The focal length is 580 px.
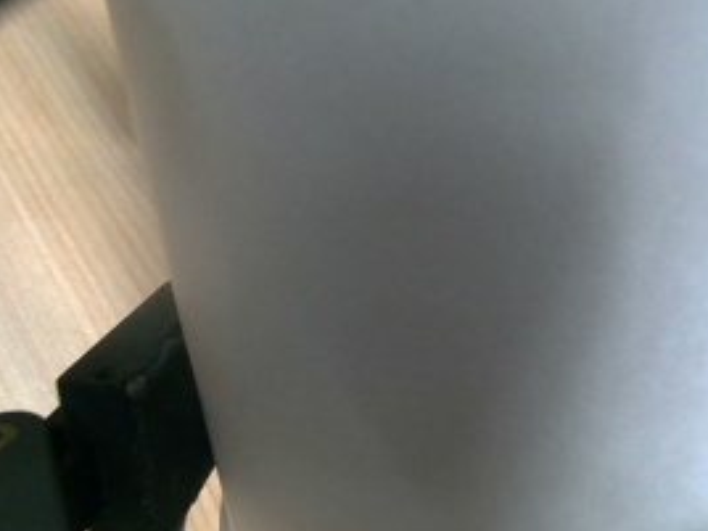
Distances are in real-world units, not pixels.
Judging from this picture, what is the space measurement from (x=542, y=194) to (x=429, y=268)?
1.0cm

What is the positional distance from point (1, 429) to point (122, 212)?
16.6 centimetres

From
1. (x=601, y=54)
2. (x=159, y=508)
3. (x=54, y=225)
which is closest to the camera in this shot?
(x=601, y=54)

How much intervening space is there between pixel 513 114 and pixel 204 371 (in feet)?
0.142

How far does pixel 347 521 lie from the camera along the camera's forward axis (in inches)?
2.38

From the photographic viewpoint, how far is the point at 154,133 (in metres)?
0.054

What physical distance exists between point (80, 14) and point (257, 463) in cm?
28.8

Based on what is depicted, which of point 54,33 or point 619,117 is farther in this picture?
point 54,33

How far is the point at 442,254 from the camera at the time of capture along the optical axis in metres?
0.045

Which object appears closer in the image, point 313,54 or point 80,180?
point 313,54

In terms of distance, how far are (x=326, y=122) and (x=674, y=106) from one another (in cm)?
2.5

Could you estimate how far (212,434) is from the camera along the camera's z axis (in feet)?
0.235

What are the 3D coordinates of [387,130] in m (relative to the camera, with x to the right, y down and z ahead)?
(0.003, -0.010, 0.042)

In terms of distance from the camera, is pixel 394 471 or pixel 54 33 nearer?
pixel 394 471

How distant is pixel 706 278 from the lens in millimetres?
45

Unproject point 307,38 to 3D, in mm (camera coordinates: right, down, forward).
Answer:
(-3, -16, 41)

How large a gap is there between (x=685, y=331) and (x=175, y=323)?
61 millimetres

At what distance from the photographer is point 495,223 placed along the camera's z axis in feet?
0.141

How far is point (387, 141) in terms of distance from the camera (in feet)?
0.139

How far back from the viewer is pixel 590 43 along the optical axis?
3.7 cm

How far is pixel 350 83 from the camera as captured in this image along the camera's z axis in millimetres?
42

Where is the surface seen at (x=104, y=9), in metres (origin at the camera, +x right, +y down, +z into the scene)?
(-0.124, -0.129, 0.302)

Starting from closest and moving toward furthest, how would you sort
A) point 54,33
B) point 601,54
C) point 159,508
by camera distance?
point 601,54 → point 159,508 → point 54,33
